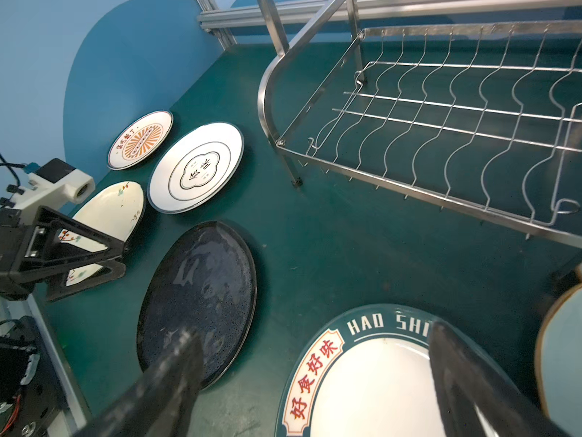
[INFO] hand lateral shift for the black plate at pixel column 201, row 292: Left by 14.8 cm
[INFO] gripper approach offset of the black plate: 18.8 cm
